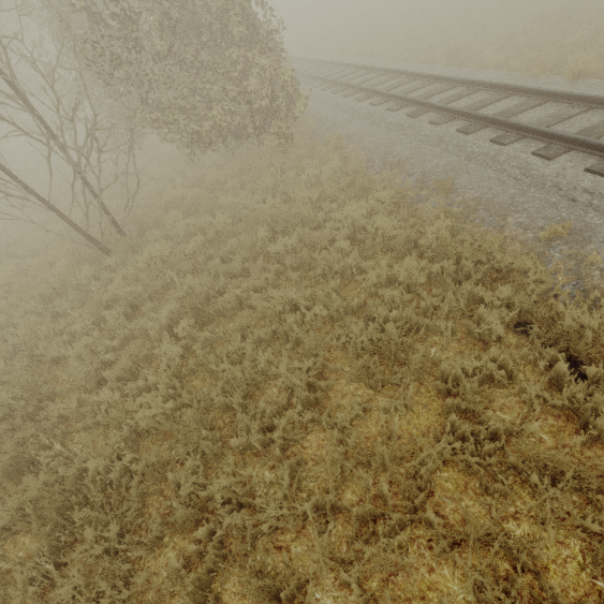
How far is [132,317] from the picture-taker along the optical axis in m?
6.77

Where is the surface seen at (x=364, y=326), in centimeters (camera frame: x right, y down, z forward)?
(82, 32, 453)

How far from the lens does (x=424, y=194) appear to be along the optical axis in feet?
21.7

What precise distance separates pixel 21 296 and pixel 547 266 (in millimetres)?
9794

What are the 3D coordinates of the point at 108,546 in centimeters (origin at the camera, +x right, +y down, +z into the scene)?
(-189, 240, 340)

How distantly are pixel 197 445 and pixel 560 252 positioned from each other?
17.2 feet

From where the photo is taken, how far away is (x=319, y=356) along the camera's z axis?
4485 mm

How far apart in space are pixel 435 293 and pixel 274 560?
380 centimetres

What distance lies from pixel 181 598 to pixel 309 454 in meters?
1.74

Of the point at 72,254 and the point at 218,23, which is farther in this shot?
the point at 72,254

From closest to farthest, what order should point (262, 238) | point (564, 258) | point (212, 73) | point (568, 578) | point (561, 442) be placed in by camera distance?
1. point (568, 578)
2. point (561, 442)
3. point (564, 258)
4. point (262, 238)
5. point (212, 73)

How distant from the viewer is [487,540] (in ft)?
9.29

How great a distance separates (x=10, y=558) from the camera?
3988 mm

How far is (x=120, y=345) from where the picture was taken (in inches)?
240

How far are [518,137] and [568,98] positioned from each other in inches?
70.3

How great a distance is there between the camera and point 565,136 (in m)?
5.75

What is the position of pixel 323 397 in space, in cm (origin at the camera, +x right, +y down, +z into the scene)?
(27, 117, 422)

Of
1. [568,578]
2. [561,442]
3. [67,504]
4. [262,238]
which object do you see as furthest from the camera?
[262,238]

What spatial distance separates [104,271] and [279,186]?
4798mm

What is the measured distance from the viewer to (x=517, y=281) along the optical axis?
15.7ft

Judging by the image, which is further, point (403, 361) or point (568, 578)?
point (403, 361)

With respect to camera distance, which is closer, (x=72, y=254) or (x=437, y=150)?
(x=437, y=150)

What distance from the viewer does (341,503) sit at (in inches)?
128
